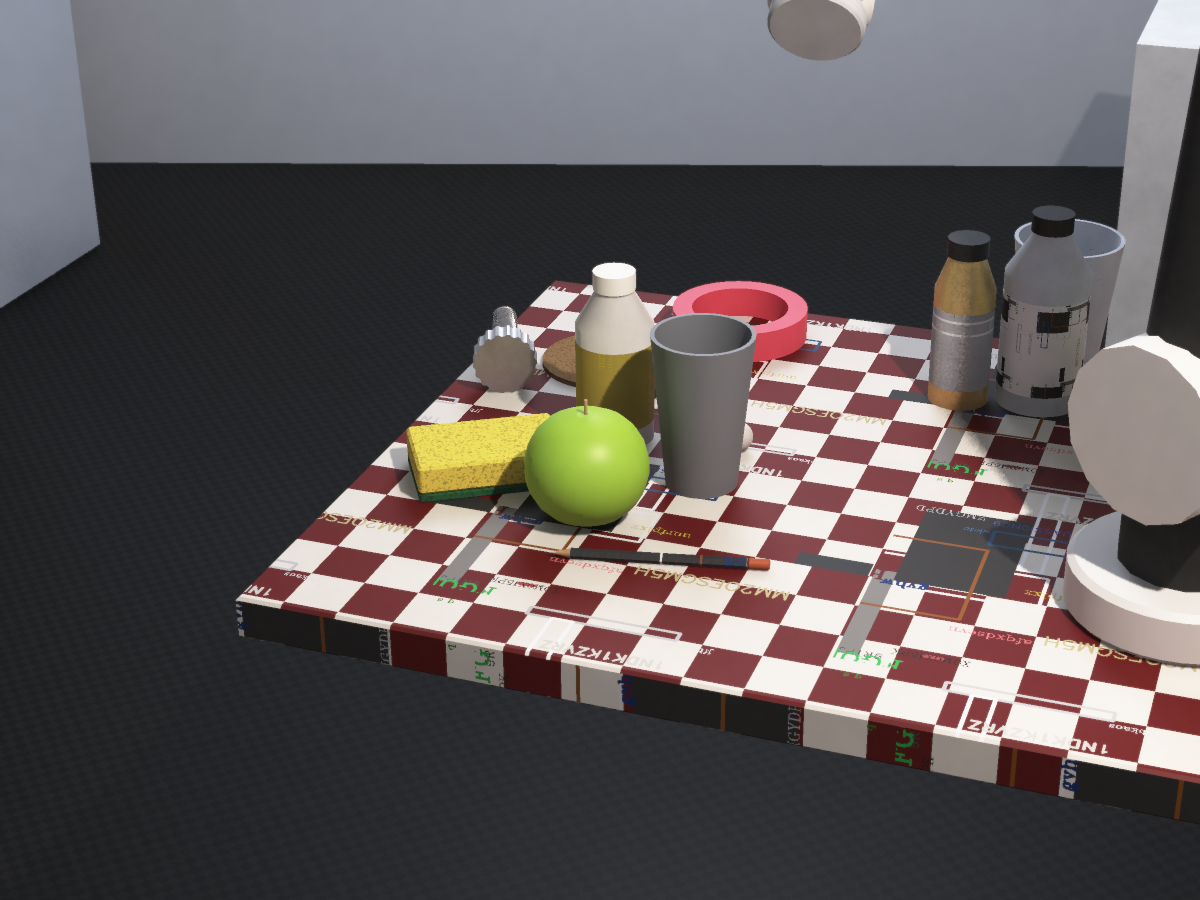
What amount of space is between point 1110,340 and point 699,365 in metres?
1.714

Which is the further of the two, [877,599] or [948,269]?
[948,269]

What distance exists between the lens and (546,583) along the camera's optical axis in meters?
1.352

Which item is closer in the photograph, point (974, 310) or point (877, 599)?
point (877, 599)

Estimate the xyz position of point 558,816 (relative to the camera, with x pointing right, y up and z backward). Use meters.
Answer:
(-0.044, -0.388, -2.263)

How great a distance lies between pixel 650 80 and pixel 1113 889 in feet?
7.362

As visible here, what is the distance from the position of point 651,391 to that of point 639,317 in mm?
59

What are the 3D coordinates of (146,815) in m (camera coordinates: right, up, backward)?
(-0.483, -0.389, -2.273)

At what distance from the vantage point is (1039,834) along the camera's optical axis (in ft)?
7.304

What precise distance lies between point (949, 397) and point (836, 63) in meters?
2.537

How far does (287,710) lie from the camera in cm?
244.8

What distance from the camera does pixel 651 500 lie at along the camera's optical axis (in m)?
1.449

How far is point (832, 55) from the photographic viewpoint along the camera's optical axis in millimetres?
1389

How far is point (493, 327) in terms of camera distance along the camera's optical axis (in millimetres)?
1642

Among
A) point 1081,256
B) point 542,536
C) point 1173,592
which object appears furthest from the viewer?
point 1081,256

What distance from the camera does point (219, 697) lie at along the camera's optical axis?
97.37 inches

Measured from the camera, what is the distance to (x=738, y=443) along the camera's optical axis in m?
1.443
